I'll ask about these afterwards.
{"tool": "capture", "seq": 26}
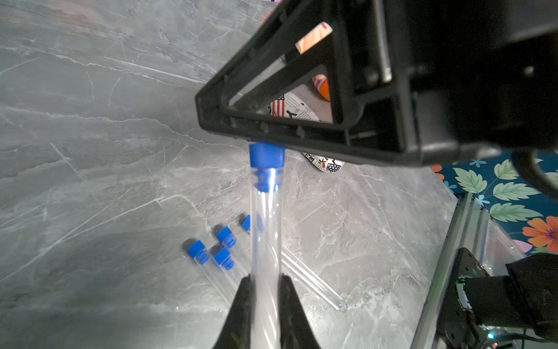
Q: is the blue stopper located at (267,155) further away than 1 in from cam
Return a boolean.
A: True
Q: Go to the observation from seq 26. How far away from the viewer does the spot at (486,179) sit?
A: Around 18.9 in.
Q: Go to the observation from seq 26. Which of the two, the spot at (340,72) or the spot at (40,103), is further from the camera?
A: The spot at (40,103).
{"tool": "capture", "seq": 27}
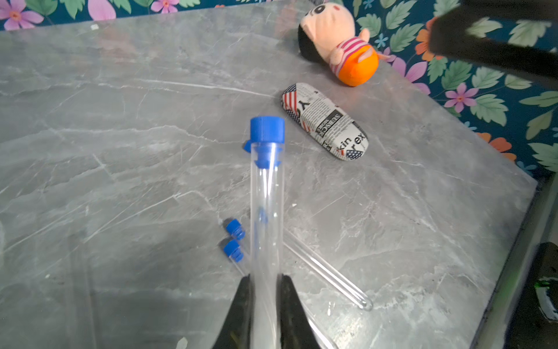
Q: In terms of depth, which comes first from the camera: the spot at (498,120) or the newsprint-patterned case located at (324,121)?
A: The newsprint-patterned case located at (324,121).
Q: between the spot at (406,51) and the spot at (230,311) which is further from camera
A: The spot at (406,51).
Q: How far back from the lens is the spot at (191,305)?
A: Around 7.4 in.
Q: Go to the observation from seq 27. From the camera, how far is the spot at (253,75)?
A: Around 14.6 in.
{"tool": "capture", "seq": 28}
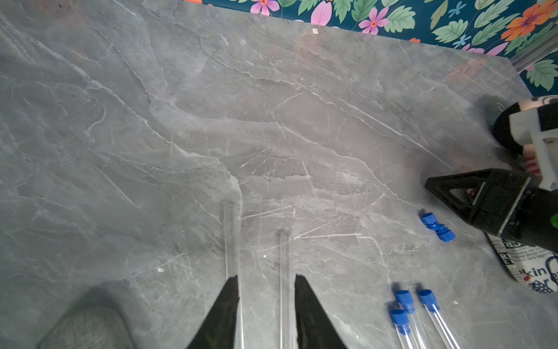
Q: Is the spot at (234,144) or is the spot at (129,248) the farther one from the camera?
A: The spot at (234,144).
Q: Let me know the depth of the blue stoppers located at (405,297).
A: Around 8.9 in.
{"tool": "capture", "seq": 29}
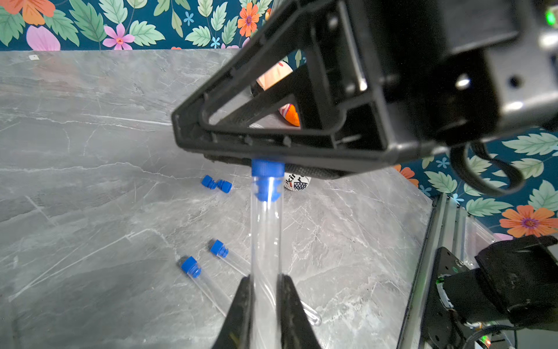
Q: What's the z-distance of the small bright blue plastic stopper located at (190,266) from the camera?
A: Around 8.7 in.
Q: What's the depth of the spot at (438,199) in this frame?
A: Around 20.5 in.
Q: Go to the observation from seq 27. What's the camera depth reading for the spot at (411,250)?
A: Around 10.2 in.
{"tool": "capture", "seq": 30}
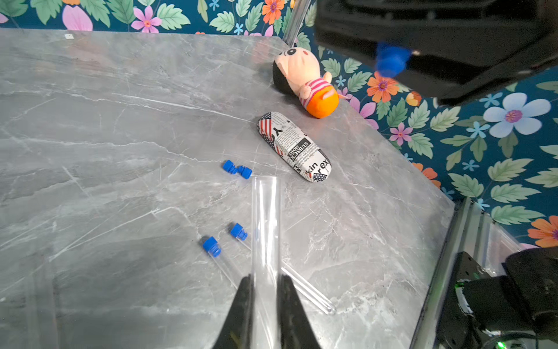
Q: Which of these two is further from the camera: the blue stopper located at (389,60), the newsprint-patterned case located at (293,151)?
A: The newsprint-patterned case.
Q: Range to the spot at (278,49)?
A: Around 24.3 in.
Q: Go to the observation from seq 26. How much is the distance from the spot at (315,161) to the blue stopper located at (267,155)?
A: Around 9.8 in.
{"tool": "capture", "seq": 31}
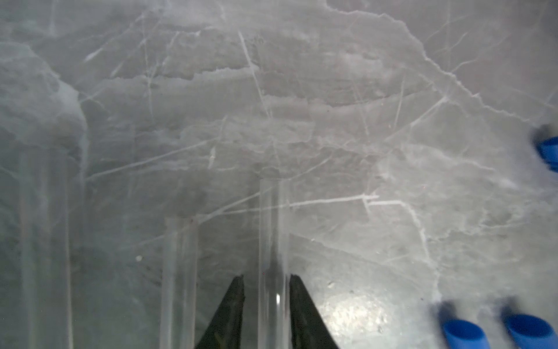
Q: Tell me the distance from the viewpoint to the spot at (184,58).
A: Around 4.4 in.
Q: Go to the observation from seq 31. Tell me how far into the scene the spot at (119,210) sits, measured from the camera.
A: Around 4.0 in.
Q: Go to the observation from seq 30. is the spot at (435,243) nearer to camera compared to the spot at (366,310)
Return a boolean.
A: False
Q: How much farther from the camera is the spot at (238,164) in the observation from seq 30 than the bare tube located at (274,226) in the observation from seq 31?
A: 8.5 in.
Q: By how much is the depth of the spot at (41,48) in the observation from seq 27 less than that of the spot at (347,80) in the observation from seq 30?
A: 12.3 in.
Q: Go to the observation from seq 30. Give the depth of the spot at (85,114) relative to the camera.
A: Around 10.9 in.
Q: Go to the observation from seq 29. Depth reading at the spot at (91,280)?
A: Around 7.7 in.
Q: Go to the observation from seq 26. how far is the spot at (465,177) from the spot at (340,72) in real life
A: Around 26.1 in.
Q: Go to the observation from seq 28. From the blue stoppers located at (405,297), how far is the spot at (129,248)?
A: Around 12.1 in.
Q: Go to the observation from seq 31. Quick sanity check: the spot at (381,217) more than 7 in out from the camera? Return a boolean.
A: False
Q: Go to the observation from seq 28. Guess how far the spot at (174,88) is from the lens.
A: Around 10.8 in.
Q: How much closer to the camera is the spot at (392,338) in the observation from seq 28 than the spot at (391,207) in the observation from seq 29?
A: 8.1 in.
